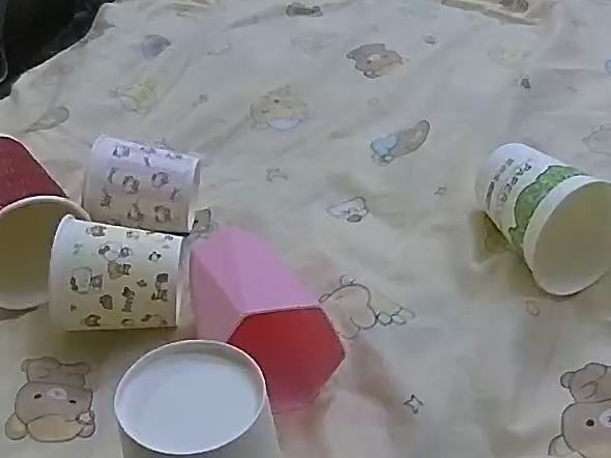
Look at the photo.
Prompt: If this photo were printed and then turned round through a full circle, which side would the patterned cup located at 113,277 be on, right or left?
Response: left

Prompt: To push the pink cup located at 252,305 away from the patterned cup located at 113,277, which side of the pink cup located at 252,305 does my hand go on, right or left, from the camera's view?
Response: left

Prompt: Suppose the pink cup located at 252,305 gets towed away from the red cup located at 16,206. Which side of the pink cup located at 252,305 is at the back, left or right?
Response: left

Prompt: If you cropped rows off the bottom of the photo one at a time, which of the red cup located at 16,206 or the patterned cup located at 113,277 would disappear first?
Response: the patterned cup

